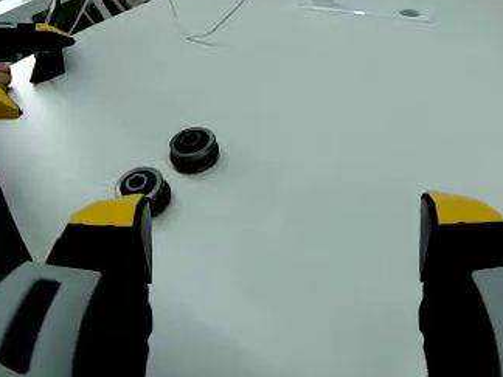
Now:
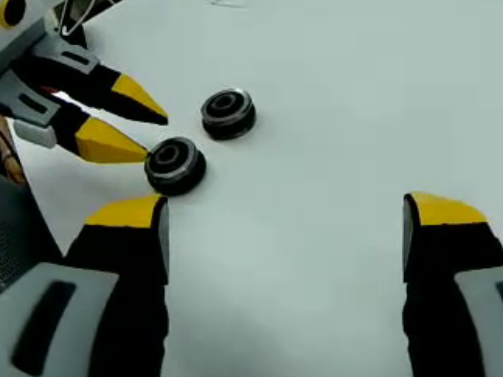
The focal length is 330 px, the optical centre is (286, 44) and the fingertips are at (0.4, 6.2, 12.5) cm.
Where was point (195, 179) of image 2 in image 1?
[161, 208]
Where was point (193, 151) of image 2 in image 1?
[160, 181]
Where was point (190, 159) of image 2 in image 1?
[157, 188]
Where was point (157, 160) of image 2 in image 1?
[127, 186]
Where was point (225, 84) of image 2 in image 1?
[194, 120]
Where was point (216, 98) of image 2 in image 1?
[184, 134]
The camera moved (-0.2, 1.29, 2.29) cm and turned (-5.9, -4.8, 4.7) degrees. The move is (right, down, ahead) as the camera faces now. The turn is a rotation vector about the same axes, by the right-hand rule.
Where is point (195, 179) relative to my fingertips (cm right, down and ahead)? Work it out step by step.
In image 1: (161, 208)
Lens distortion: too large to triangulate
Estimated depth ≈ 20.2 cm
Right of the camera ≈ -6.1 cm
Down from the camera ≈ 9.1 cm
Offset = (right, down, depth) − fingertips = (-6.1, 9.1, 20.2) − (0.4, 6.2, 12.5) = (-6.5, 2.9, 7.7) cm
Is that point where the fingertips would close? no
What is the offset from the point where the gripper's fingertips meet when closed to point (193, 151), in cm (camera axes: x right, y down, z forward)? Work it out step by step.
In image 1: (160, 181)
Lens distortion: too large to triangulate
Estimated depth ≈ 20.9 cm
Right of the camera ≈ -6.3 cm
Down from the camera ≈ 7.3 cm
Offset = (right, down, depth) − fingertips = (-6.3, 7.3, 20.9) − (0.4, 6.2, 12.5) = (-6.7, 1.1, 8.4) cm
Is that point where the fingertips would close? no
